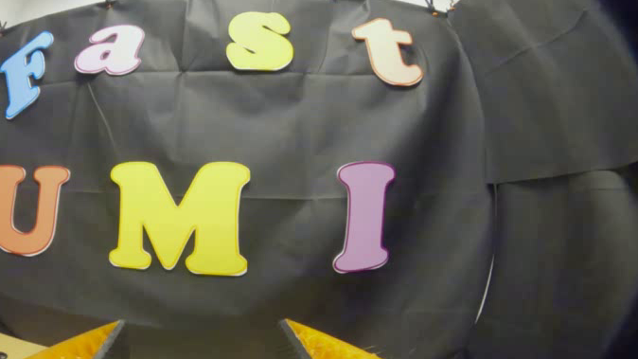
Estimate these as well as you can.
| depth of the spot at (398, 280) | 31 in |
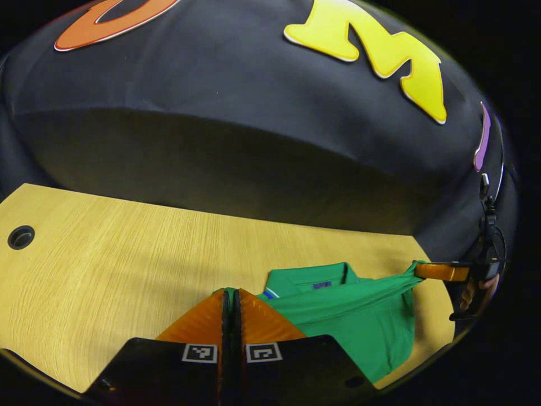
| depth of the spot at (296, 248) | 12 in |
